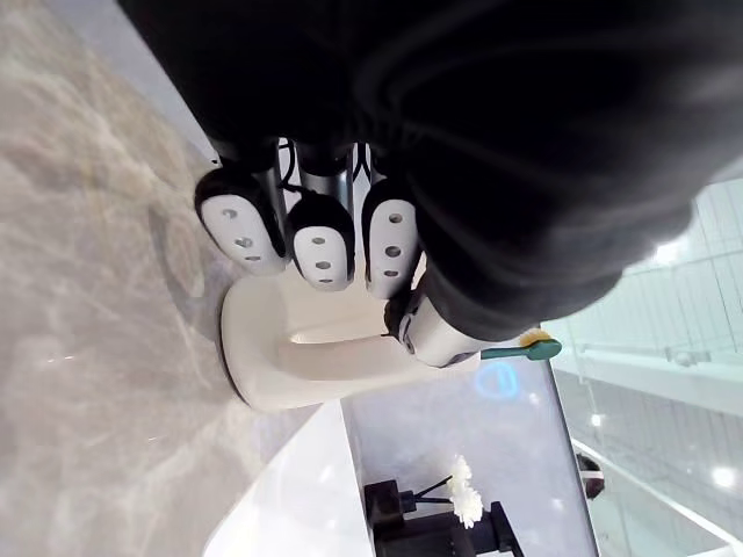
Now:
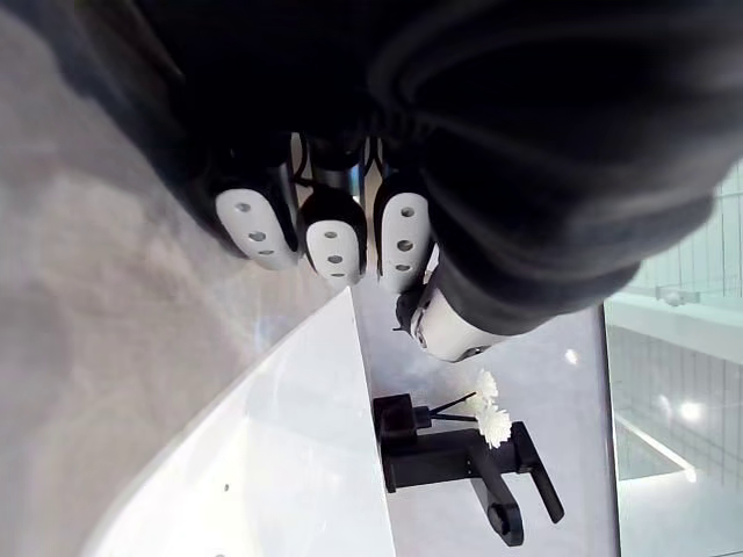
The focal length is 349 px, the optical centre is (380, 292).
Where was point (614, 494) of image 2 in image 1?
out of view
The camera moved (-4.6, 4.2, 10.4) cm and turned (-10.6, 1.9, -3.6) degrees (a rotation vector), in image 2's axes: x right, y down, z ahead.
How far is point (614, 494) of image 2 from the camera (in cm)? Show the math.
In image 1: out of view, so can't triangulate
Depth by eye: about 51.0 cm
